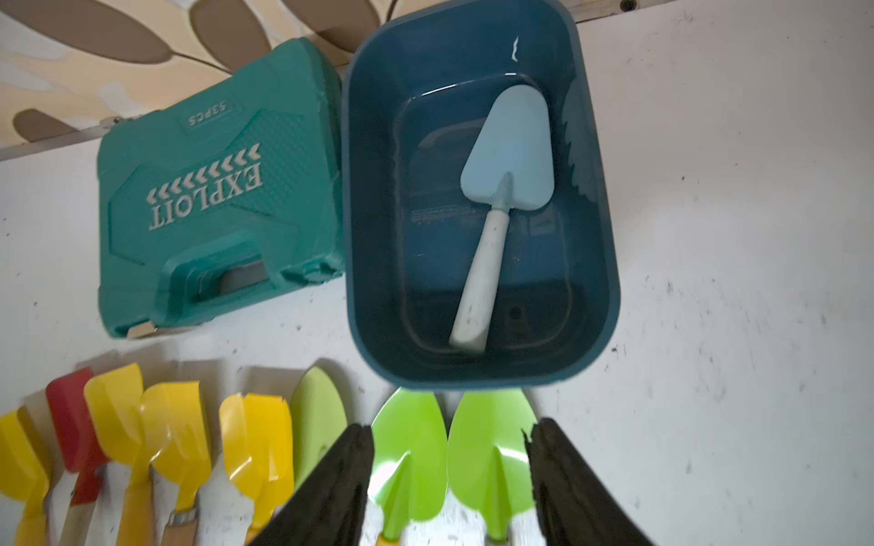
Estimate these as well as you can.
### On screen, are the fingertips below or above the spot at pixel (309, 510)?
above

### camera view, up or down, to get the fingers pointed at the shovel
up

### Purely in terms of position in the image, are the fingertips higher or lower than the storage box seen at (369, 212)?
lower

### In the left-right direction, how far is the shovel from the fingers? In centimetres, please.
5.1 right

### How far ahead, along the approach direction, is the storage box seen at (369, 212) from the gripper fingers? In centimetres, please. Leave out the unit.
16.7

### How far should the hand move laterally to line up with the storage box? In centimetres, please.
5.9 left

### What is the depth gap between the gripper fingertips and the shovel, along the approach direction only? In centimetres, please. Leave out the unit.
20.0

